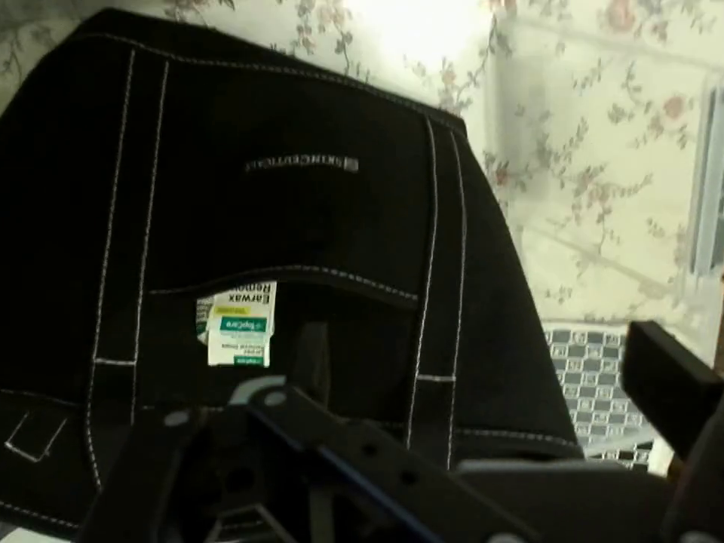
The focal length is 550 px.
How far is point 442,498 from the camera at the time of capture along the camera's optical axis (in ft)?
0.26

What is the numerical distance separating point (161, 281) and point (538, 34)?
1.384 feet

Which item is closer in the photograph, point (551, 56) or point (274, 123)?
point (274, 123)

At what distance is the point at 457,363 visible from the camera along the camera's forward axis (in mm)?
360

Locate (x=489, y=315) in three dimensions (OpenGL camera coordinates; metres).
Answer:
(0.086, -0.030, -0.374)

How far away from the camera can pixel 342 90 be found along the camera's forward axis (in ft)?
1.50

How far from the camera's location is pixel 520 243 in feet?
2.00

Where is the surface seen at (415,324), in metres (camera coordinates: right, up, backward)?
(0.036, -0.035, -0.366)

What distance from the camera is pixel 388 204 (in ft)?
1.28

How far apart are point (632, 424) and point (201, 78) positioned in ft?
2.10

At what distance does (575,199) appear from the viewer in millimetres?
599

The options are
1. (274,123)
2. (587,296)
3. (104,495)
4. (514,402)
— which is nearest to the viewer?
(104,495)

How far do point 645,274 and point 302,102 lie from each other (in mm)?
437

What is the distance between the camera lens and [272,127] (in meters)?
0.42

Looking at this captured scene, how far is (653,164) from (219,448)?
0.61m

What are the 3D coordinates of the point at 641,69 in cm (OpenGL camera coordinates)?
(28.5, 20.6, -55.9)

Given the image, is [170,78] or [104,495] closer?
[104,495]

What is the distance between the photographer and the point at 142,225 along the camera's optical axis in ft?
1.34

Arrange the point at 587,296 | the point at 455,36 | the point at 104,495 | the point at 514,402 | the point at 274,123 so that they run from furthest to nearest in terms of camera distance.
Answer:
the point at 587,296, the point at 455,36, the point at 274,123, the point at 514,402, the point at 104,495

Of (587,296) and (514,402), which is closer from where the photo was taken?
(514,402)

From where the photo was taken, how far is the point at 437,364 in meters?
0.36

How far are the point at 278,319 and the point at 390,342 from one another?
88 millimetres

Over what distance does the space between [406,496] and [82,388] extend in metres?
0.34
